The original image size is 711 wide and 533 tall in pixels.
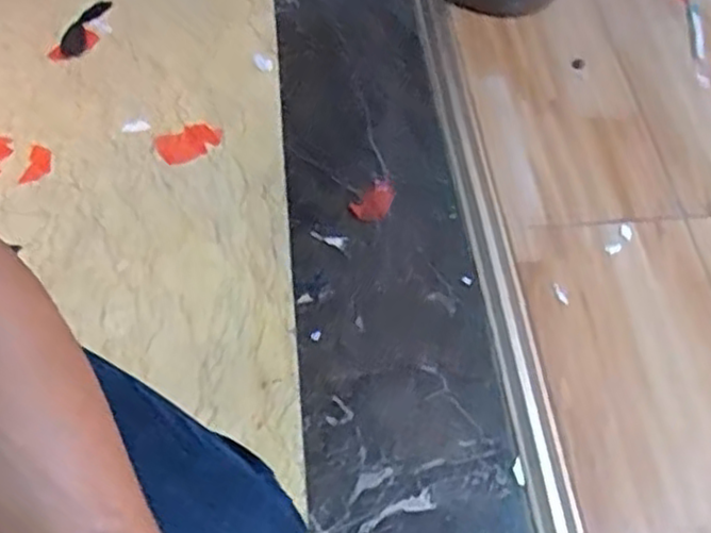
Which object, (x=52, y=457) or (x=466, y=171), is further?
(x=466, y=171)

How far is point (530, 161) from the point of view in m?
0.868

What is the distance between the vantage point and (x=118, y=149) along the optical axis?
873mm

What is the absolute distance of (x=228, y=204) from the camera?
83.2cm

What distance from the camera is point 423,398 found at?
2.326 feet

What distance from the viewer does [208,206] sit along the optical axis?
0.828 metres

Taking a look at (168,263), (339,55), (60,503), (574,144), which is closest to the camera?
(60,503)

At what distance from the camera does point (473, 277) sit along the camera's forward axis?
77.8 centimetres

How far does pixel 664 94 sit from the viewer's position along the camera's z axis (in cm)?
90.8

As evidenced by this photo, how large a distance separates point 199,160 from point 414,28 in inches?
13.54

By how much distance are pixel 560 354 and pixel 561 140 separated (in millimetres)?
273

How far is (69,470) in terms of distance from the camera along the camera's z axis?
1.060ft

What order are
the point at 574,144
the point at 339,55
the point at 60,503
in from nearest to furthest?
the point at 60,503 < the point at 574,144 < the point at 339,55

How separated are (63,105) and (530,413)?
0.642m

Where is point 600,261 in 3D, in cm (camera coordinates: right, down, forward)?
(25.9, -0.6, 79.2)

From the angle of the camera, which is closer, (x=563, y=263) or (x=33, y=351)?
(x=33, y=351)

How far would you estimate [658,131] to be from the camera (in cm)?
87.6

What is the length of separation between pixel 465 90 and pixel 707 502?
0.526 m

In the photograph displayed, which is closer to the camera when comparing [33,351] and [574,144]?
[33,351]

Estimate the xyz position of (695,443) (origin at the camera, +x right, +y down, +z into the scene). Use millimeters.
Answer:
(315, 164, 690)

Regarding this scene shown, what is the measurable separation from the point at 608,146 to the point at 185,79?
51.2cm

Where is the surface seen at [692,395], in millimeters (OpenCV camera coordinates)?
(323, 123, 716)

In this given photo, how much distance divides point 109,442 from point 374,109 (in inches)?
25.55
